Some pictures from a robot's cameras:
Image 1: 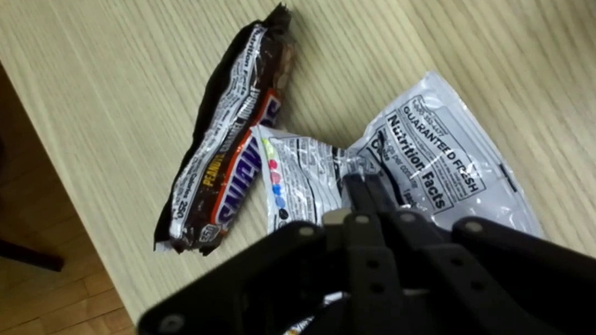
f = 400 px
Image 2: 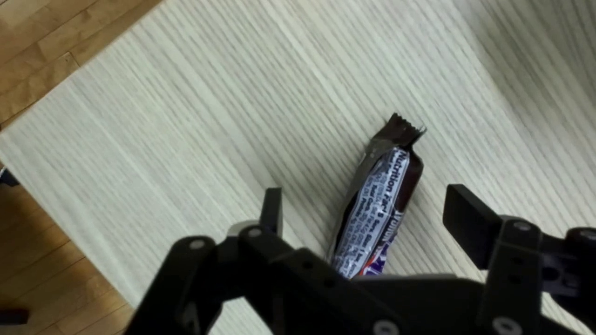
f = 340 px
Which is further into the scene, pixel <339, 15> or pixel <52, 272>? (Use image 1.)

Pixel <52, 272> is farther.

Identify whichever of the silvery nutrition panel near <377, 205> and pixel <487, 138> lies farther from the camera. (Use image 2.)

I think pixel <487, 138>.

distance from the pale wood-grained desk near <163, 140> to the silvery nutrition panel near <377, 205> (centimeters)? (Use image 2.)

~11.5 cm

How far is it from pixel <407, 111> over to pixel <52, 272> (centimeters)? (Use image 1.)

~118.1 cm

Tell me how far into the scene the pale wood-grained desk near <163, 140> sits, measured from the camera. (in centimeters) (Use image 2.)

About 18.0 cm from the camera.

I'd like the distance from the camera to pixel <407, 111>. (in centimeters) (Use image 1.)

17.3 cm, roughly.

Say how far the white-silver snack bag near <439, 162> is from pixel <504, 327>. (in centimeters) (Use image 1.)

They're about 9.6 cm apart.

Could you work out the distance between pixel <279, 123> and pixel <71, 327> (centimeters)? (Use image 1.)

Around 112.8 cm, point to point.

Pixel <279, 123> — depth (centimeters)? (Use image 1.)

Around 21.8 cm.

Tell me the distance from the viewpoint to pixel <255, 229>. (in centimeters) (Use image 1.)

Maybe 23.0 cm.

